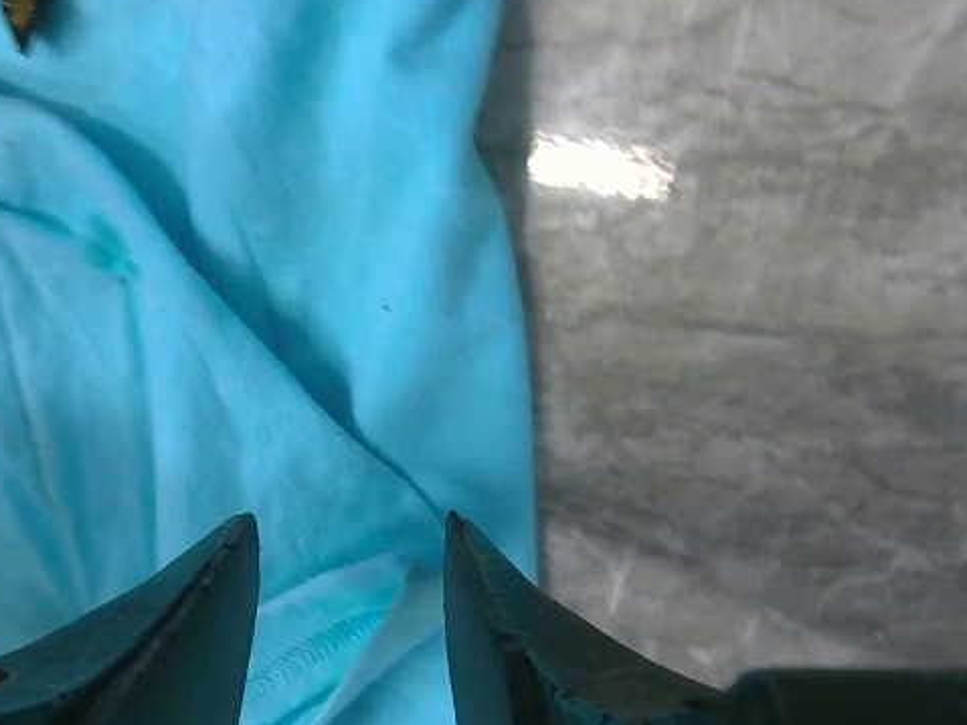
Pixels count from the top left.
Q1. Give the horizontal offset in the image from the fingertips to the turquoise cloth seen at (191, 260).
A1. Roughly 1.4 inches to the left for the turquoise cloth seen at (191, 260).

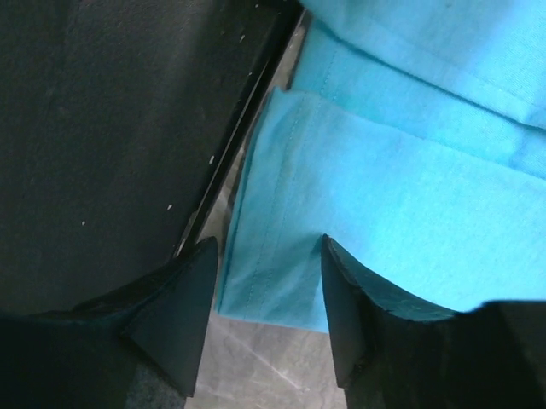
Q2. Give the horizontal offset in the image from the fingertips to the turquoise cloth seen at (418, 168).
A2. Roughly 2.6 inches to the right for the turquoise cloth seen at (418, 168).

